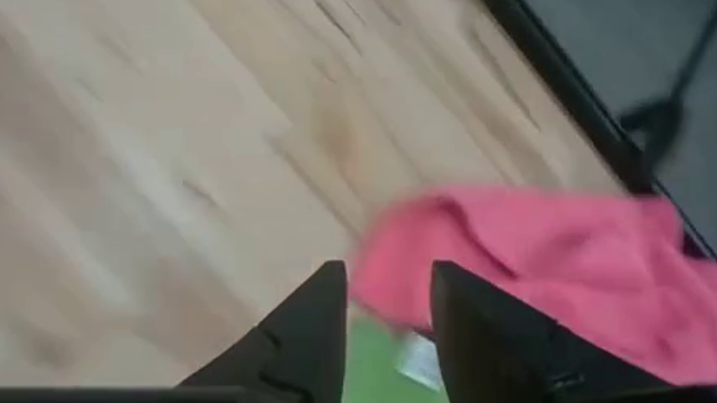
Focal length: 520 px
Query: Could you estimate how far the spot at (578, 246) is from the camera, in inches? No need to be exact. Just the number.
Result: 15
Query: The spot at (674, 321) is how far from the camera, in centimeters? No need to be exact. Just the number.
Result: 39
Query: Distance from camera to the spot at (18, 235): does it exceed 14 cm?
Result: Yep
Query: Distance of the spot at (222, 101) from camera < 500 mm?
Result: Yep
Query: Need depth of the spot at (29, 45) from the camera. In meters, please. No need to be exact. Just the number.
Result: 0.25
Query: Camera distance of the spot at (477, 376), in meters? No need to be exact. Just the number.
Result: 0.08
